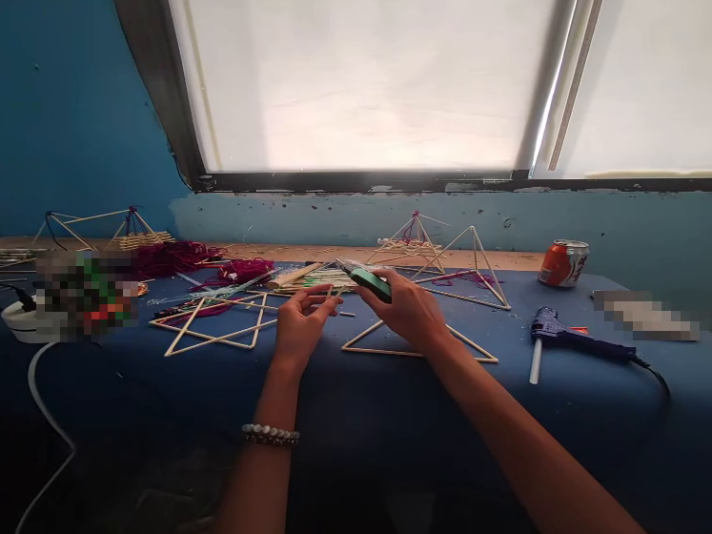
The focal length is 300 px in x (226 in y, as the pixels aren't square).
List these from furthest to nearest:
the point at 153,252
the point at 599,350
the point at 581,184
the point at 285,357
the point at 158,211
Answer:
the point at 158,211, the point at 581,184, the point at 153,252, the point at 599,350, the point at 285,357

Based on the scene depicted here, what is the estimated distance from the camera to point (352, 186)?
0.878m

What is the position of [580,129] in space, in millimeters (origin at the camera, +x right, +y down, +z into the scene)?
(555, -453, 744)

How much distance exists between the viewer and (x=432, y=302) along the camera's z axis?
393 mm

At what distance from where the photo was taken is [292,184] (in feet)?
2.953

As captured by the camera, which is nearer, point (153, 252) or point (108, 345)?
point (108, 345)

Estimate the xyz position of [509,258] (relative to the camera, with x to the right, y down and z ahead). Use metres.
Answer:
(0.402, -0.031, 0.806)

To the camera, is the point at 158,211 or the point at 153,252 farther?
the point at 158,211

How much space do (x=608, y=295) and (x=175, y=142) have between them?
119.0cm

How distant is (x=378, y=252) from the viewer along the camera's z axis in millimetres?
744

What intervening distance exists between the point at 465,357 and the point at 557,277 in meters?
0.382

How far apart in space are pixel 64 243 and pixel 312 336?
3.121 ft

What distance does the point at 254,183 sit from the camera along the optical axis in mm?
912

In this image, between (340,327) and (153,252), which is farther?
(153,252)

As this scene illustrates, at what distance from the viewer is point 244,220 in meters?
0.966

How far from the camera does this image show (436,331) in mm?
365

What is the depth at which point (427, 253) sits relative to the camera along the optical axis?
0.703m

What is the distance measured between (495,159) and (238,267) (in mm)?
748

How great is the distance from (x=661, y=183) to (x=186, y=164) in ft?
4.356

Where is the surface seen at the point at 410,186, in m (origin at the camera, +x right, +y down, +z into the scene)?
(0.155, -0.308, 0.861)

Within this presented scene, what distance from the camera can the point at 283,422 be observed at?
32.2cm

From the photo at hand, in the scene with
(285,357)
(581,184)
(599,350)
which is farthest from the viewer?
(581,184)

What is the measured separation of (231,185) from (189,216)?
0.230 metres
